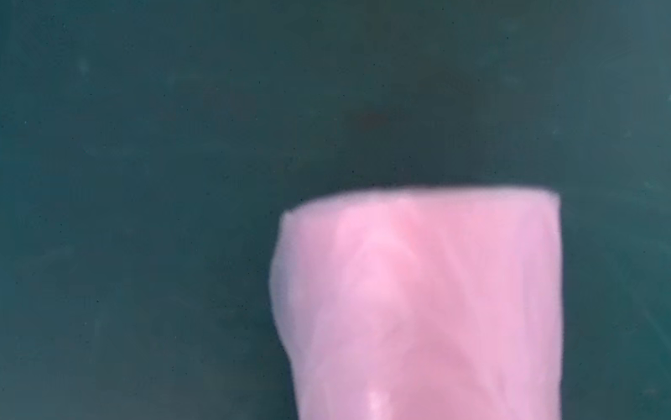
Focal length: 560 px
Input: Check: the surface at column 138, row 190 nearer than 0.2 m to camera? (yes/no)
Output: yes
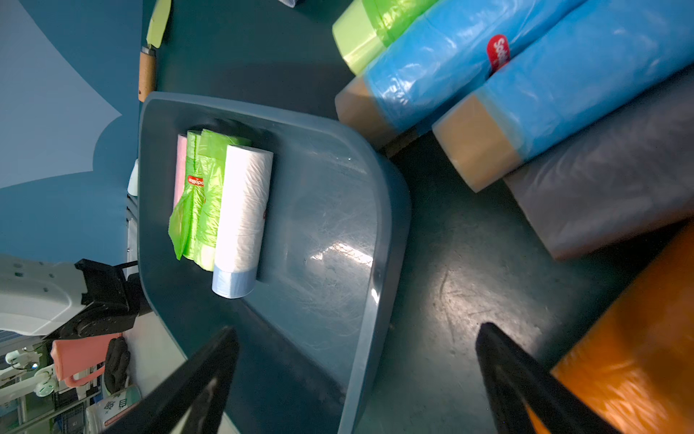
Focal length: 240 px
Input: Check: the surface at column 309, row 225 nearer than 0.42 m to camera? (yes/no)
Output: yes
